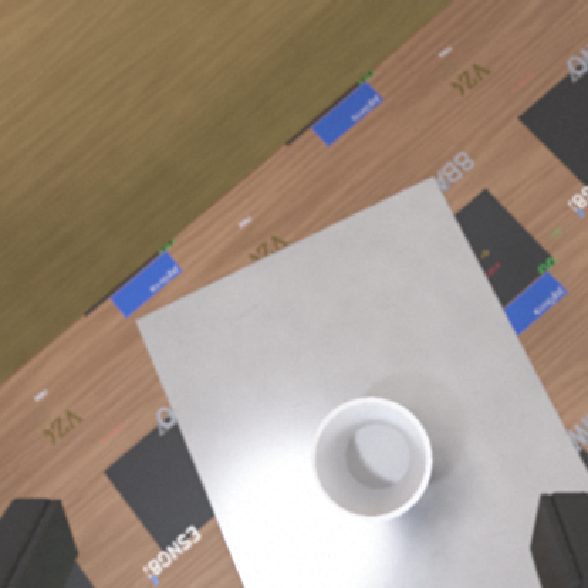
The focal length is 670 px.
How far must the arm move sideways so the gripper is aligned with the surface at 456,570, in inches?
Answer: right: 3.5 inches
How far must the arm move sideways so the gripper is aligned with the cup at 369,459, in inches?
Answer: right: 1.0 inches
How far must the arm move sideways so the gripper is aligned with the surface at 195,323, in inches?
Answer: left: 4.5 inches
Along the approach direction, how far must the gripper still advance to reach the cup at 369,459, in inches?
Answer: 11.2 inches
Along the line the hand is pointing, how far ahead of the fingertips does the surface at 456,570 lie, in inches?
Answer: 9.0 inches
